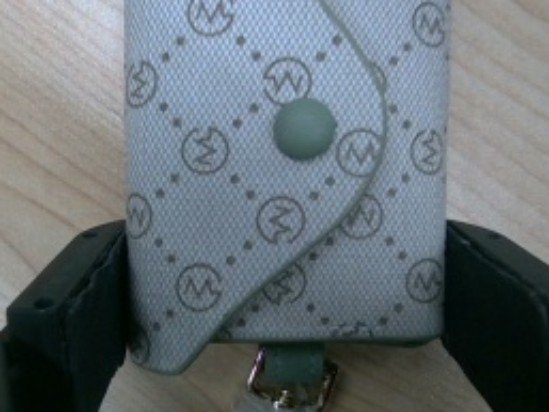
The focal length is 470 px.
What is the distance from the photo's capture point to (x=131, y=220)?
75 mm

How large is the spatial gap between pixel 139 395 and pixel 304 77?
82 mm

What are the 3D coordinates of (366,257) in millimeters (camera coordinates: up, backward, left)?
(-9, -78, -15)

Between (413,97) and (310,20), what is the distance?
0.020 meters

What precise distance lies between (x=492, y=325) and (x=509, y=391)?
10 millimetres

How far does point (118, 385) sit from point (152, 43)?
0.255 feet

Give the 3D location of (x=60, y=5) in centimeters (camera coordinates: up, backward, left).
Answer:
(4.6, -10.3, 4.9)

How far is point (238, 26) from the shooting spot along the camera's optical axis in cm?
7.0

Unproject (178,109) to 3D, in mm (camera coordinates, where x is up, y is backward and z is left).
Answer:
(15, -71, 15)

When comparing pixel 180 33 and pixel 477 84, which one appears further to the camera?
pixel 477 84

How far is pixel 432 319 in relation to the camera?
7.9cm

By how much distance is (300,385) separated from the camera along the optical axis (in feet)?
0.326

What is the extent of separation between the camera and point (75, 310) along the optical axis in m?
0.062

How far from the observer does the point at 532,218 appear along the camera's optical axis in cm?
11.2

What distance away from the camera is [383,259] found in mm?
77

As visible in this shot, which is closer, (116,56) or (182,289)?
(182,289)

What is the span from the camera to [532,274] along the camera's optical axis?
0.232ft

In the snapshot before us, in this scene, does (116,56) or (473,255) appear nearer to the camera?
(473,255)

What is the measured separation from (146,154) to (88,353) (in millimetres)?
31

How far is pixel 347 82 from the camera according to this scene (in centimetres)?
7.5
